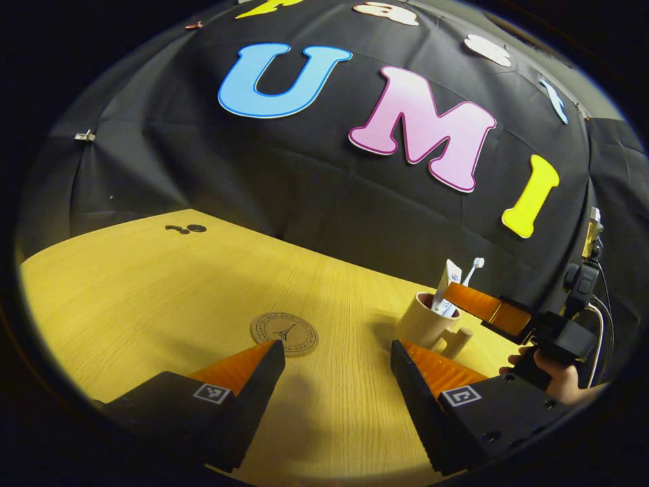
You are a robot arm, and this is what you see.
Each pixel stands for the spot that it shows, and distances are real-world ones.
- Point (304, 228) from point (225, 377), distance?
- roughly 51.6 cm
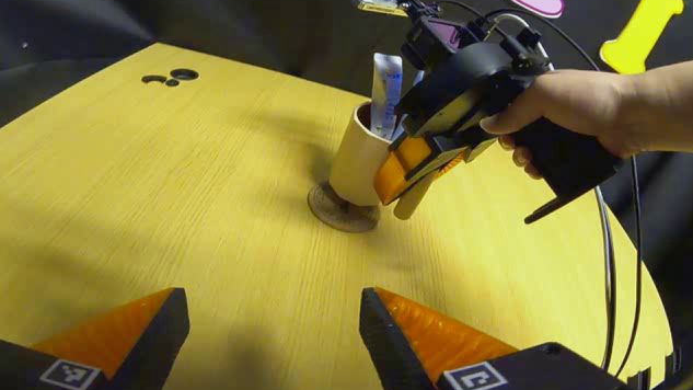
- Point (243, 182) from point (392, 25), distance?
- roughly 42.9 cm
